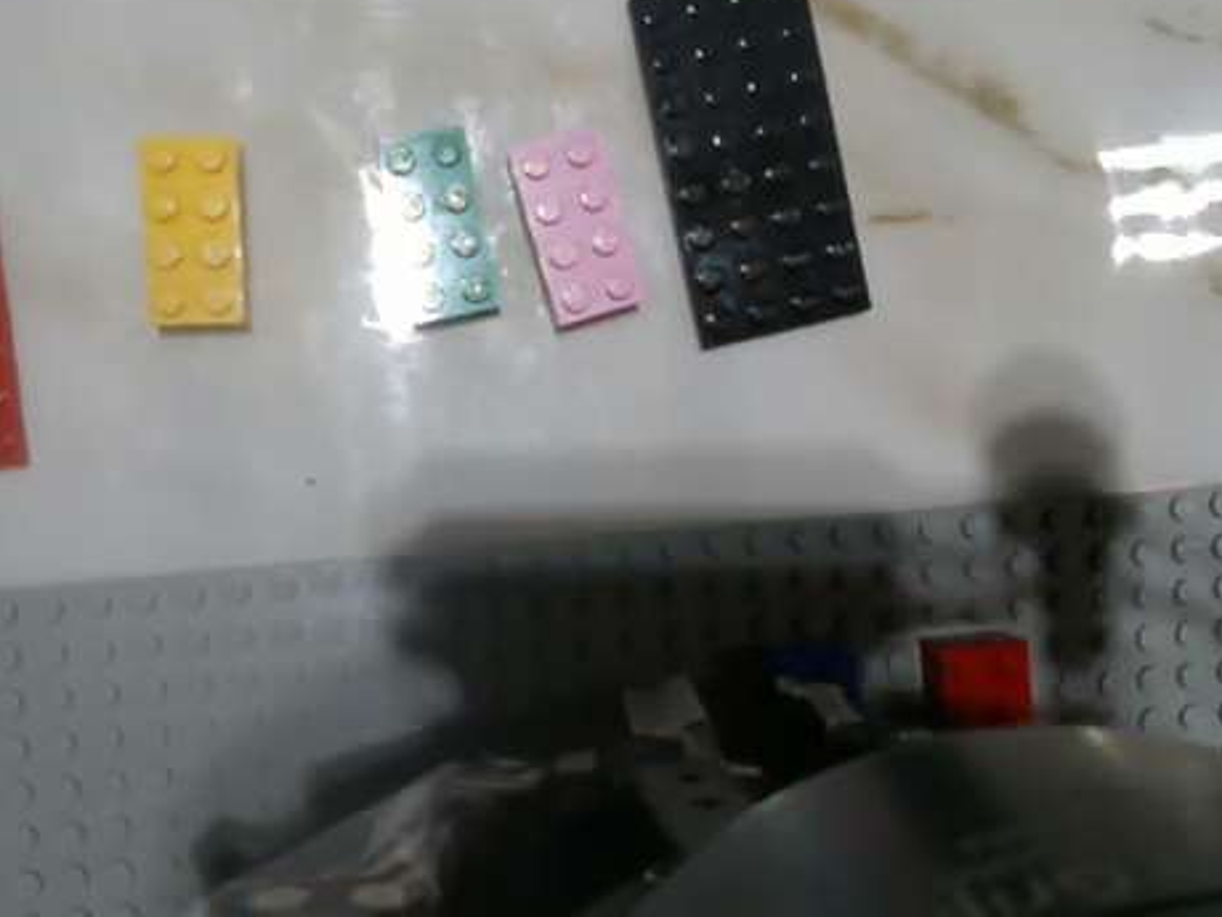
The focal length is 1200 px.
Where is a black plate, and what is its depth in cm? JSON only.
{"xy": [747, 155], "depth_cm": 21.8}
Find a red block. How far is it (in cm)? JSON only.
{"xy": [976, 676], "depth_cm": 21.6}
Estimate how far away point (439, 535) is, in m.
0.218
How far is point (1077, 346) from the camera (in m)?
0.228
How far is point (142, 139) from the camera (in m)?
0.203
